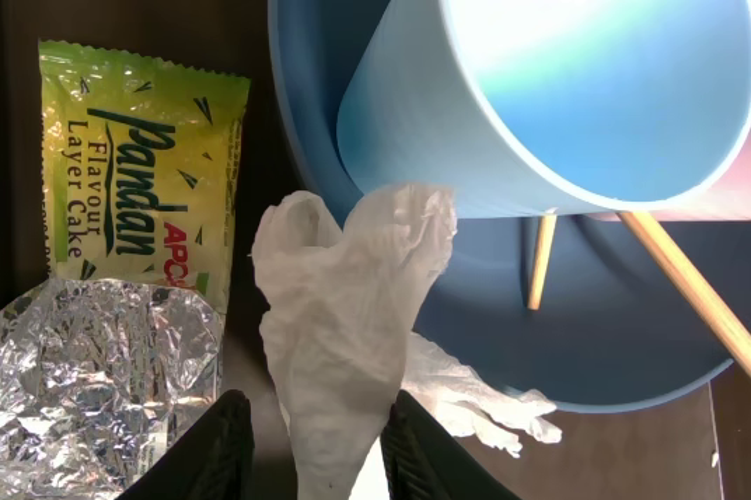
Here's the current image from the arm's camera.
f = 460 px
end effector tip to the silver foil wrapper distance: 7.8 centimeters
alignment offset from the tool axis to the yellow-green packet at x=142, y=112: Left 4.8 centimeters / up 5.1 centimeters
jaw tips to the yellow-green packet forward along the tool axis: 6.3 centimeters
